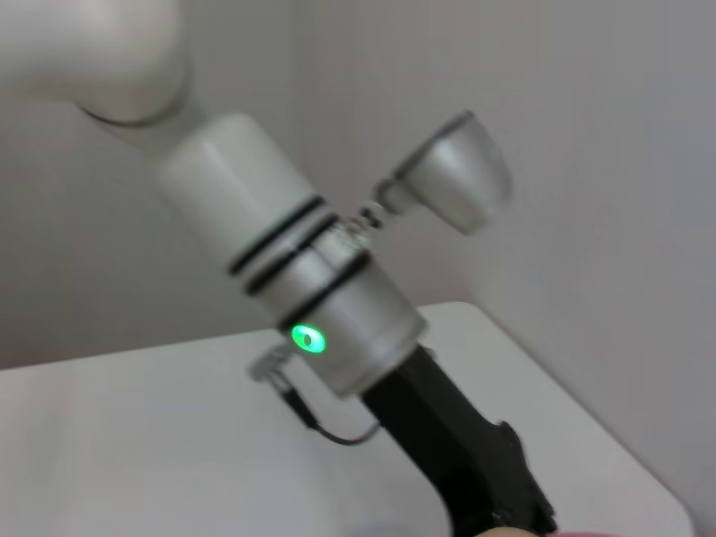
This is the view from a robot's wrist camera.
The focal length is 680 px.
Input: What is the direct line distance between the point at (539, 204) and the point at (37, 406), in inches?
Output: 21.0 in.
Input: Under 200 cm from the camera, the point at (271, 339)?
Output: Yes.
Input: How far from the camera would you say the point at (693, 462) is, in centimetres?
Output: 56.5 cm.
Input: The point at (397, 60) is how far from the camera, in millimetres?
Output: 897 mm.
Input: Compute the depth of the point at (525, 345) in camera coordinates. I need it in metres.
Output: 0.761 m.
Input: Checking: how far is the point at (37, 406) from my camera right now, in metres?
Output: 0.660 m.
